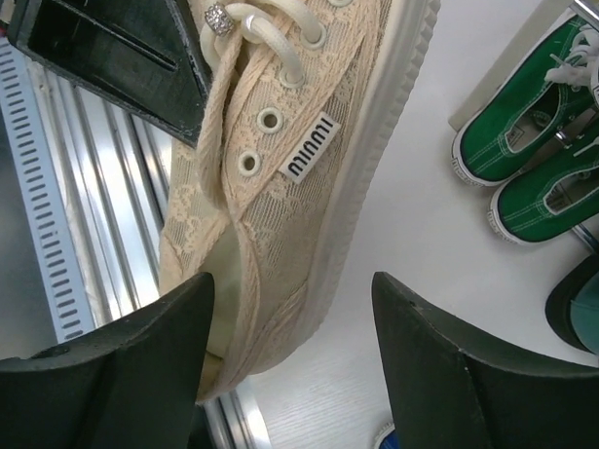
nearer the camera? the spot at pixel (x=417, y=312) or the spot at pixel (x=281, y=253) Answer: The spot at pixel (x=417, y=312)
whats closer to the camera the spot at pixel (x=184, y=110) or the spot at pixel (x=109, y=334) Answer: The spot at pixel (x=109, y=334)
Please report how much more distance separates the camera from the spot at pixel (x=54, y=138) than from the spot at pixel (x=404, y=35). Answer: About 29.9 cm
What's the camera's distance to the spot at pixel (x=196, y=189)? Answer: About 15.3 cm
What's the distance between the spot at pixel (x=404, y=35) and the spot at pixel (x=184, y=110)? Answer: About 8.6 cm
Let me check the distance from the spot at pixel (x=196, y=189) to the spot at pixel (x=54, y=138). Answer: About 36.6 cm
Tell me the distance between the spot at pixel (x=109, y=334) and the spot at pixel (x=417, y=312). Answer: About 7.6 cm
